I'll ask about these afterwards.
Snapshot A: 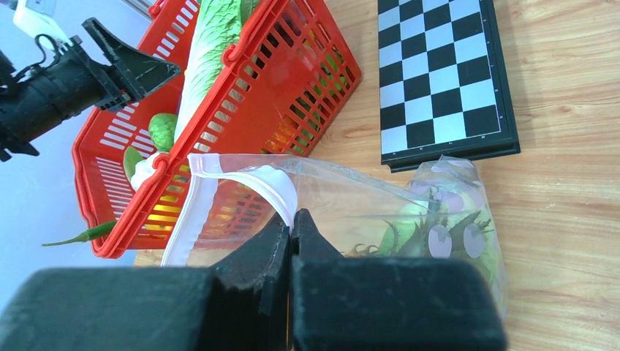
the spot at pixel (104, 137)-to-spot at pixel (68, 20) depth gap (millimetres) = 136
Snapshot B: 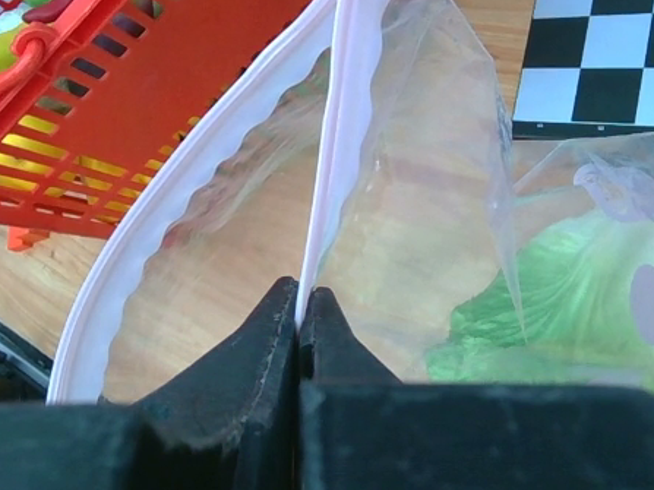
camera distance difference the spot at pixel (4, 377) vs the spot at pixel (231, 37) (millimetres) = 197
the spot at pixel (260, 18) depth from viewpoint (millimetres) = 391
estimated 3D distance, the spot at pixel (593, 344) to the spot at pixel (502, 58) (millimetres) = 244
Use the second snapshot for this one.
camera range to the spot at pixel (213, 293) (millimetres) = 526
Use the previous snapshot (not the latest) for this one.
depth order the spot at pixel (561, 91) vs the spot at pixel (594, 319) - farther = spot at pixel (561, 91)
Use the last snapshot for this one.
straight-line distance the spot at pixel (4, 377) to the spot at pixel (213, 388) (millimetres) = 587
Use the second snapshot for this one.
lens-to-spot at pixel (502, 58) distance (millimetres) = 446
